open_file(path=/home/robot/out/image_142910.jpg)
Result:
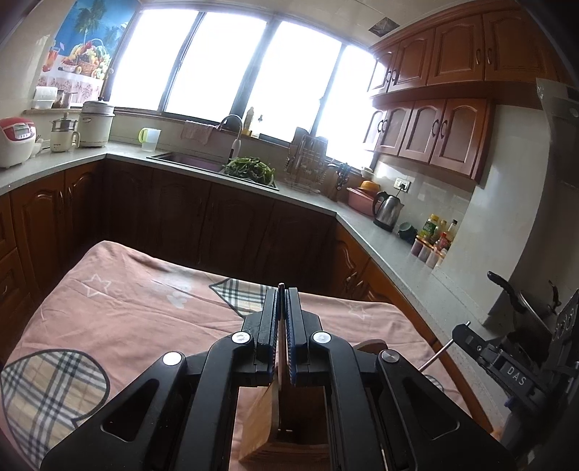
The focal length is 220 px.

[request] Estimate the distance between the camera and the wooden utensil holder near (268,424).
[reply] 4.5 inches, roughly.
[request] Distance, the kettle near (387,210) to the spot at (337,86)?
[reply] About 47.9 inches.
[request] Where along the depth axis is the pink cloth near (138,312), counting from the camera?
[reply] Roughly 11.5 inches.
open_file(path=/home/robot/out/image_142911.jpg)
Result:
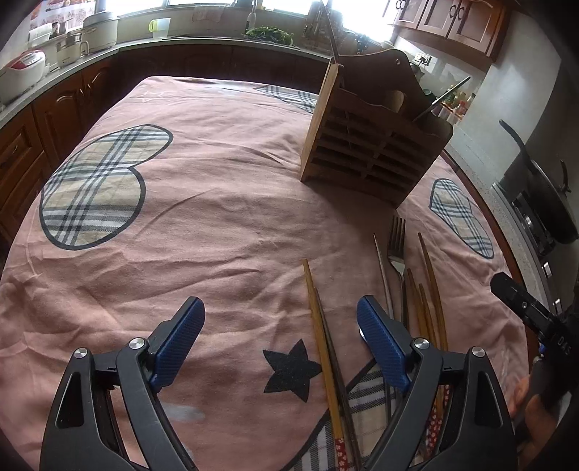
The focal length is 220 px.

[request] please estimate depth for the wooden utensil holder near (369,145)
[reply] Roughly 8.0 inches from the viewpoint.
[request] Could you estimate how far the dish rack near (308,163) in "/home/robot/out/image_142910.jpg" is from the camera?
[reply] About 58.3 inches from the camera.
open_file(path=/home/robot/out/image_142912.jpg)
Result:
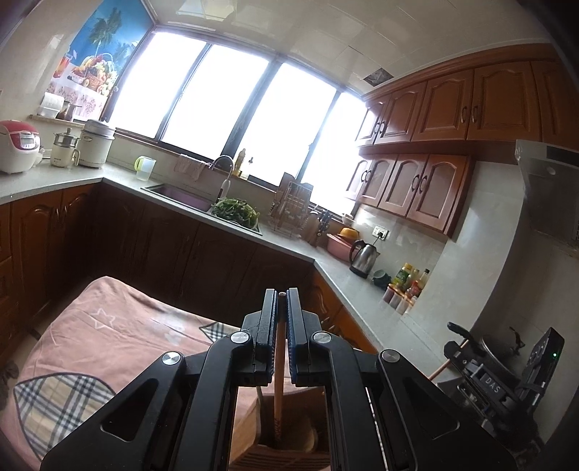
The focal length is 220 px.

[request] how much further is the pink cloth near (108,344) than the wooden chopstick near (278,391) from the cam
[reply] Just about 5.9 inches.
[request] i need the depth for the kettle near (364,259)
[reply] It's about 56.7 inches away.
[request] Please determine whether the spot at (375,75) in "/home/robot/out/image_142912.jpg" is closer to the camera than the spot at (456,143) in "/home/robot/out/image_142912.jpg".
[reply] No.
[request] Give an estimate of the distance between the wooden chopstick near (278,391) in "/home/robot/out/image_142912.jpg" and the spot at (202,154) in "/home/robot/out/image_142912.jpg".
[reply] Close to 76.5 inches.
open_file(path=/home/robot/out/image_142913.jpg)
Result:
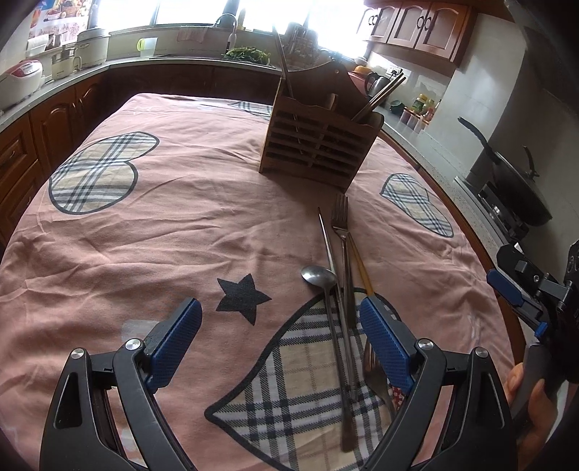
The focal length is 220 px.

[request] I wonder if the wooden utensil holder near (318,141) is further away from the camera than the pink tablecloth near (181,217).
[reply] Yes.
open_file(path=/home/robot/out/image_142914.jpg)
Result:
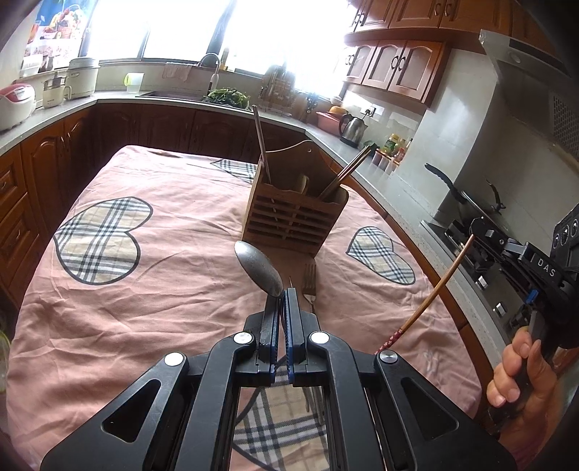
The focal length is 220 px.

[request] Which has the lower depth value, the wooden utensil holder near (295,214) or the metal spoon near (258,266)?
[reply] Should be the metal spoon.
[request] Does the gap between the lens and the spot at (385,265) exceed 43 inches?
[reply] No.
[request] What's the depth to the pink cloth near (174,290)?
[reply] 10.0 inches from the camera.
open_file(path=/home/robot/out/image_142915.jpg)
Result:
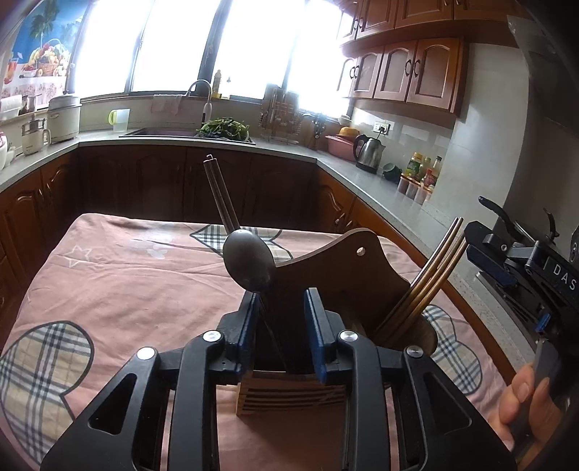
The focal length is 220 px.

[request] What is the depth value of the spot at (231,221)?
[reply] Roughly 4.5 inches.
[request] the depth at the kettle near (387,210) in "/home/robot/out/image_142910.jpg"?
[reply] That's 51.2 inches.
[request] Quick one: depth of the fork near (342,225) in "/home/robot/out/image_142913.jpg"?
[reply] It's 10.8 inches away.
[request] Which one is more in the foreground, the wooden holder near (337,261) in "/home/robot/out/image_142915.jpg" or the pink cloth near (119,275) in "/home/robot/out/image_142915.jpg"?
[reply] Going with the wooden holder.
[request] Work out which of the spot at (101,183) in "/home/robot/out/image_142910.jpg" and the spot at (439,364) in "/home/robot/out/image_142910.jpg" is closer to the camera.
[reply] The spot at (439,364) in "/home/robot/out/image_142910.jpg", by the look of it.
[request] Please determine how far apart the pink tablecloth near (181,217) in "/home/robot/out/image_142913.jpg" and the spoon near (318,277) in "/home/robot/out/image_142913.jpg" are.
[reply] Roughly 5.8 inches.
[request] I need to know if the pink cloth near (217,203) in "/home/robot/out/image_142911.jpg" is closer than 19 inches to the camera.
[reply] Yes.
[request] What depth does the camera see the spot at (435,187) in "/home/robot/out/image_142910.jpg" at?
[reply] Close to 44.9 inches.
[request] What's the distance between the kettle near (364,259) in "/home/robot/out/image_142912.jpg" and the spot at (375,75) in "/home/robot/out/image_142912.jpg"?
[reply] Around 57.2 inches, point to point.
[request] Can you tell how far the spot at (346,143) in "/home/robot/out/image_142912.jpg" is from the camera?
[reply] That's 75.7 inches.
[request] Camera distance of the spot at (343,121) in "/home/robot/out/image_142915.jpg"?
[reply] It's roughly 65.6 inches from the lens.
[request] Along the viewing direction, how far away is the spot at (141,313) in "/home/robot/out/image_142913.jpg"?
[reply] That's 5.5 inches.
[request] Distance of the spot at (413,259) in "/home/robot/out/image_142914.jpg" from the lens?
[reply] It's 20.9 inches away.
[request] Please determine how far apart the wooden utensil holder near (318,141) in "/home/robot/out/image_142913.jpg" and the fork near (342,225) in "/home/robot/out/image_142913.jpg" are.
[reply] Around 4.5 inches, point to point.
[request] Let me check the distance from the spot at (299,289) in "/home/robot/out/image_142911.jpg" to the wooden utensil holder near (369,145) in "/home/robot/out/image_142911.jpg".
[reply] 6.3 inches or so.
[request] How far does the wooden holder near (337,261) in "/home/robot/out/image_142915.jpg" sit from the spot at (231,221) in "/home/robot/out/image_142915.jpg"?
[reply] Around 3.0 inches.
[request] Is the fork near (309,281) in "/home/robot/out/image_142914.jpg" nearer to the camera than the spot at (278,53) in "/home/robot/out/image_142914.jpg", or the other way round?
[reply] It looks like the fork near (309,281) in "/home/robot/out/image_142914.jpg" is nearer.
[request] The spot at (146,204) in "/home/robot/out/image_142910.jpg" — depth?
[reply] About 43.2 inches from the camera.
